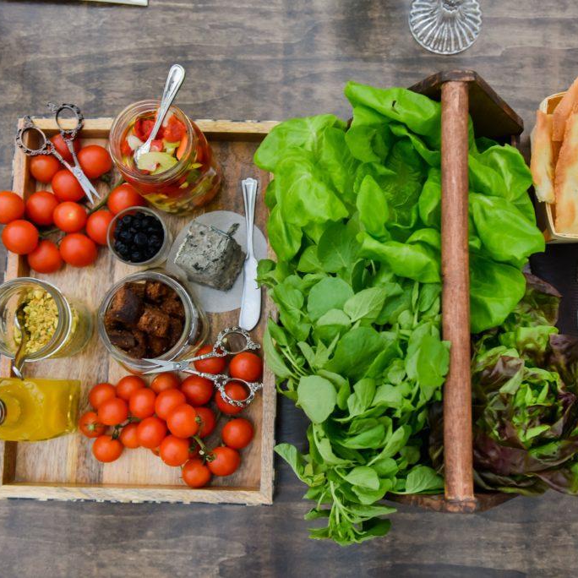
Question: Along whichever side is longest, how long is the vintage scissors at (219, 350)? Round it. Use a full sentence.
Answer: Lengthwise, the vintage scissors at (219, 350) comes in at around 12 cm.

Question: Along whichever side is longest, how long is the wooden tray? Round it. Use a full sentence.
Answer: Lengthwise, the wooden tray comes in at around 40 cm.

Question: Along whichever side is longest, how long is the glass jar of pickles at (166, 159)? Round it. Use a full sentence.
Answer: Lengthwise, the glass jar of pickles at (166, 159) comes in at around 12 cm.

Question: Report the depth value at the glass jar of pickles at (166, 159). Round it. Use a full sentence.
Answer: The image puts the glass jar of pickles at (166, 159) at a depth of 59 cm.

